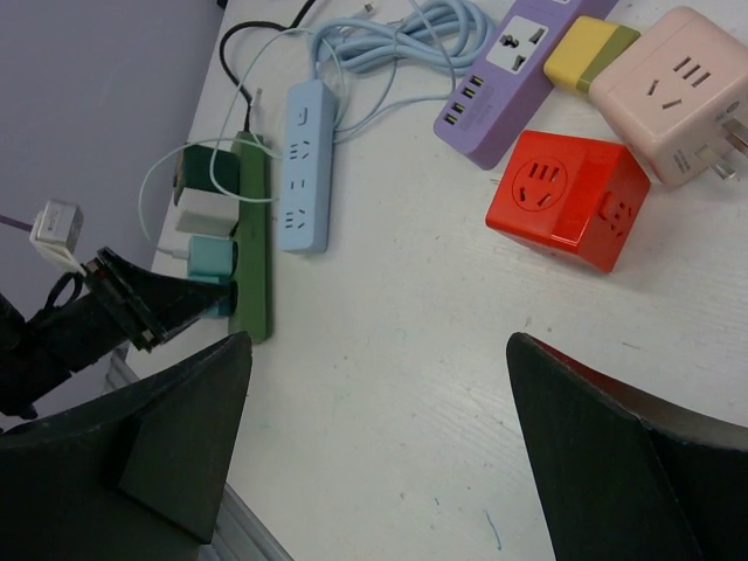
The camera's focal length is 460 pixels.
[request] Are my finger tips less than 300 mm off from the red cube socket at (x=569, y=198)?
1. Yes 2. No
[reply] 1.
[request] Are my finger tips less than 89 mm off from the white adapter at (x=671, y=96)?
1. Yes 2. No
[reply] 2.
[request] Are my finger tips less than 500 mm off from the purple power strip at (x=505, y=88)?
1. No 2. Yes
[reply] 2.
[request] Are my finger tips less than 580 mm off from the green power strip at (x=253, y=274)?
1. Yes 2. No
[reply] 1.
